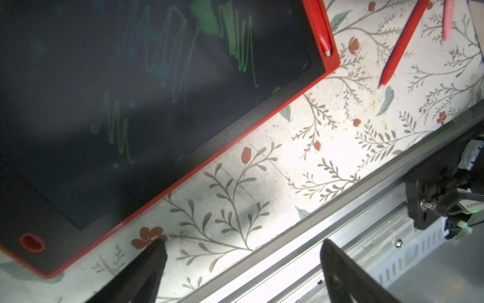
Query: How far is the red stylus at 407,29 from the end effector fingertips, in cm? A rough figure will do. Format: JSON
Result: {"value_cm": 21}
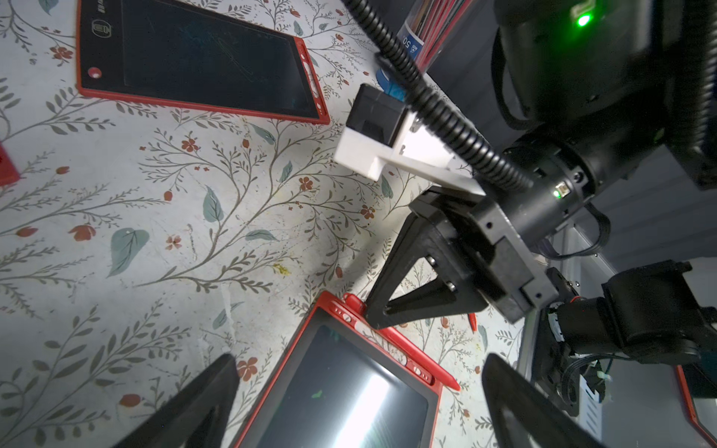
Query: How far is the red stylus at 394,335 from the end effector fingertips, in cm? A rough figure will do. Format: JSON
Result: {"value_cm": 14}
